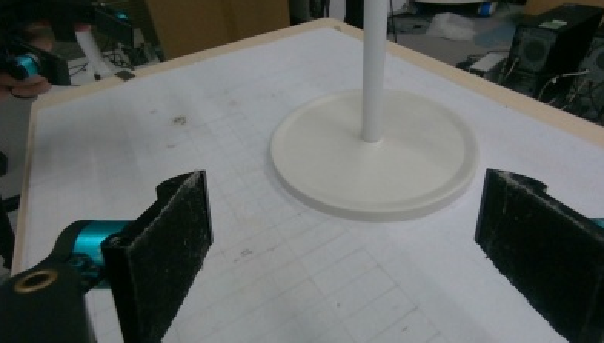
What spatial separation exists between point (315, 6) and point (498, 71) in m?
1.149

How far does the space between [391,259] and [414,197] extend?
2.31 inches

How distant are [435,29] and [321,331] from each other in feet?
8.137

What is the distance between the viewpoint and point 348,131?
0.355 meters

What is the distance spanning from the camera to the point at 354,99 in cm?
40.4

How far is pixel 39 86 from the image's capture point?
0.327 meters

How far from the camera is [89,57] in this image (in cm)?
199.9

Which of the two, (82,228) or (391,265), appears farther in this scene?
(391,265)

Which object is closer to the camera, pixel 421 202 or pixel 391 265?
pixel 391 265

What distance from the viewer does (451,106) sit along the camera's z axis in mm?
393

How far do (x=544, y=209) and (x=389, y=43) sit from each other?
583 millimetres

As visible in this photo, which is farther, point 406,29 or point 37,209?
point 406,29

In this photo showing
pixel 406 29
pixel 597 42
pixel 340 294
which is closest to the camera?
pixel 340 294

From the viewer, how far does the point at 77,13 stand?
30.9 cm

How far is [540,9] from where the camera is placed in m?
2.074

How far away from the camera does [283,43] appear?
1.988 ft

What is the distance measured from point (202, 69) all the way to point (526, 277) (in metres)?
0.549

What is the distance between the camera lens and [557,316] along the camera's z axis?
0.070 metres

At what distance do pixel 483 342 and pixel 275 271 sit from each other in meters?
0.140

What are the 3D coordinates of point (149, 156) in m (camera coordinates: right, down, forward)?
(-0.170, -0.017, 0.376)

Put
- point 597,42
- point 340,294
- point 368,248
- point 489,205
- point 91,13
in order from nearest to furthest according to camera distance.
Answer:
point 489,205
point 340,294
point 368,248
point 91,13
point 597,42

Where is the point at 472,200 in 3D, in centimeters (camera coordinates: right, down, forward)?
(14.5, 2.5, 27.8)

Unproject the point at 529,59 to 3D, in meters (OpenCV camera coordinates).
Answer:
(0.944, -0.465, 1.357)
